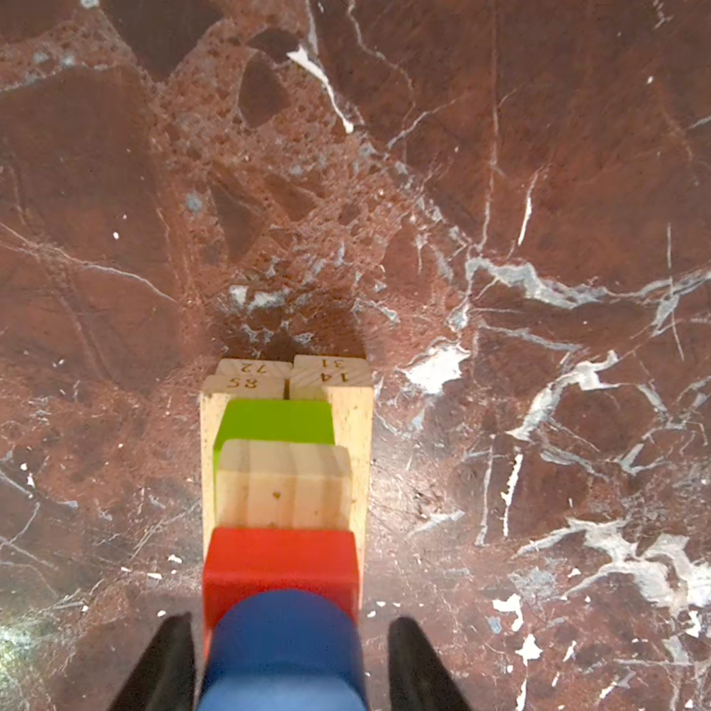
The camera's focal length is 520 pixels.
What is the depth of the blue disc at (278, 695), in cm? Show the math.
Physical size ≈ 2.7 cm
Opposite edges: (202, 695), (364, 695)
Apparent size = 364 − 202 = 162 px
Distance = focal length × physical size / apparent size = 520 × 2.7 / 162 = 8.7 cm
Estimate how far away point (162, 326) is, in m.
0.176
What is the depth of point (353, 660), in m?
0.089
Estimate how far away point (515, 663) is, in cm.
21.8
